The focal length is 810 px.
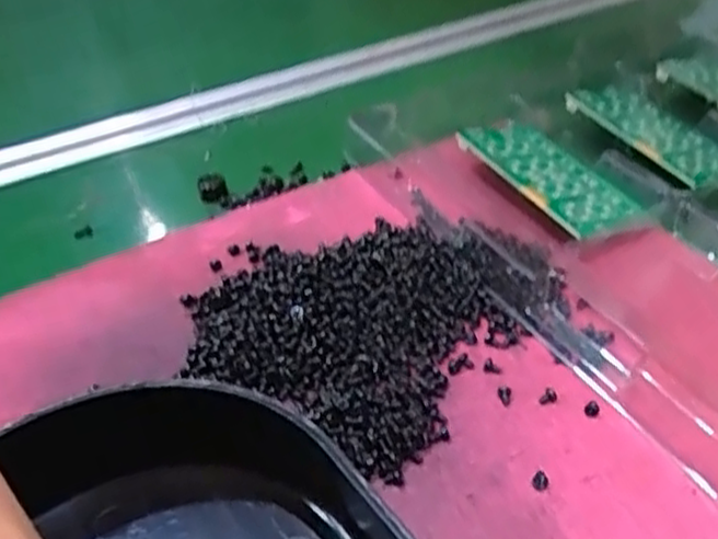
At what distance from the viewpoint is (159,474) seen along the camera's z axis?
0.27 meters

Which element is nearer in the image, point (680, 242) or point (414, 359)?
point (414, 359)

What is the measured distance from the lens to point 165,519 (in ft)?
0.85

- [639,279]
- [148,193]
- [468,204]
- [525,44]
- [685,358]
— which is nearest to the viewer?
[685,358]

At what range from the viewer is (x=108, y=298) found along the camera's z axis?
0.34 meters

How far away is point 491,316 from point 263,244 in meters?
0.11

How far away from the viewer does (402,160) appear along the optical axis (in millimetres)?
399

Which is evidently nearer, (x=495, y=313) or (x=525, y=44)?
(x=495, y=313)

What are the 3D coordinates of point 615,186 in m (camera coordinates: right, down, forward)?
(0.117, -0.038, 0.363)

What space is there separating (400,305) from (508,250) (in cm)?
5.9

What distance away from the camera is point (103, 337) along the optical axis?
34.0cm

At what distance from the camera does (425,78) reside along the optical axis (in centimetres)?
49.9

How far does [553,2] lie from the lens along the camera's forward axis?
1.825ft

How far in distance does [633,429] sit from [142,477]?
0.16 meters

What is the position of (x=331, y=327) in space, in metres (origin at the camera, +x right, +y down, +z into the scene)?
(-0.011, 0.022, 0.309)

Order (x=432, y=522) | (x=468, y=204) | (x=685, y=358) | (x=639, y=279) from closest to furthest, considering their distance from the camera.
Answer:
1. (x=432, y=522)
2. (x=685, y=358)
3. (x=639, y=279)
4. (x=468, y=204)

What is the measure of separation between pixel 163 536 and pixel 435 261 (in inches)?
5.76

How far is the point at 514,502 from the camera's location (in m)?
0.25

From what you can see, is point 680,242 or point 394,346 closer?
point 394,346

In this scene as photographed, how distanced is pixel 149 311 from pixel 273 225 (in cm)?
6.9

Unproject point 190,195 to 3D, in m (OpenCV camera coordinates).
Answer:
(-0.084, -0.037, 0.410)

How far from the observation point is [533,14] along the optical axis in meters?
0.55

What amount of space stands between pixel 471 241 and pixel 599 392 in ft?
0.29
